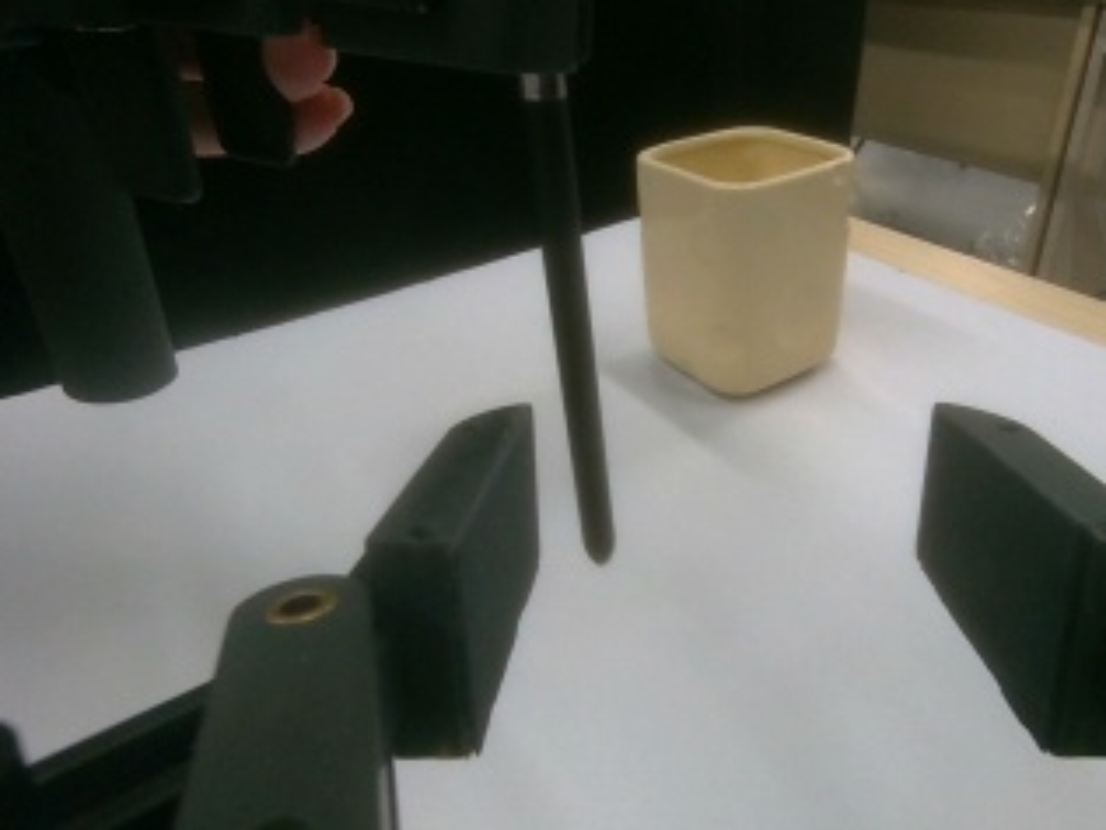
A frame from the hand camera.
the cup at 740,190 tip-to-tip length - 0.14 m.
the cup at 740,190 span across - 0.09 m.
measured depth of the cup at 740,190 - 0.31 m.
